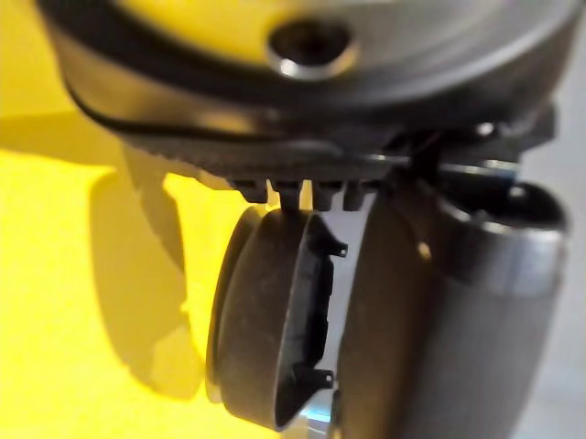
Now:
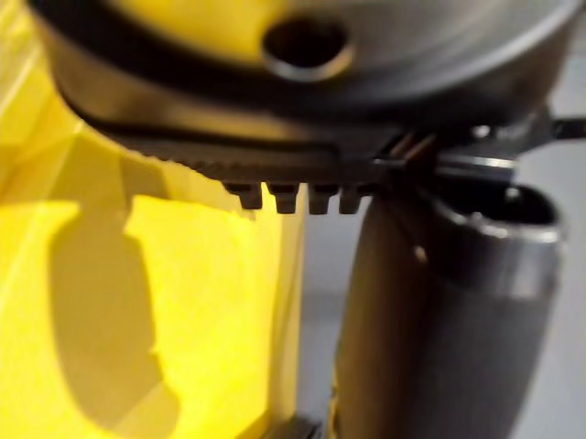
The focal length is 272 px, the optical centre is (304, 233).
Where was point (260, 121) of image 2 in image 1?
moved
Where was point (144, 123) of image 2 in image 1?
on the gripper
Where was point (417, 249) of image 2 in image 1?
on the gripper
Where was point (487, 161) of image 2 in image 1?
moved
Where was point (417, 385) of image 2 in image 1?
on the gripper
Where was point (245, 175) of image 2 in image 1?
on the gripper
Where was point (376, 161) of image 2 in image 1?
on the gripper
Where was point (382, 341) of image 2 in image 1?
on the gripper
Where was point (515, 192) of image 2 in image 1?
on the gripper
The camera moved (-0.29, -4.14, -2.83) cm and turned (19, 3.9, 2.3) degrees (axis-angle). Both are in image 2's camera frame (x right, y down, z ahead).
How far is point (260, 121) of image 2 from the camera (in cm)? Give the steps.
In image 1: it moved, so can't triangulate
Depth by eye ~ 4.7 cm
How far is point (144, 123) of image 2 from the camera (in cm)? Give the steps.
In image 1: it moves with the camera, so can't triangulate
Depth by eye ~ 5.0 cm
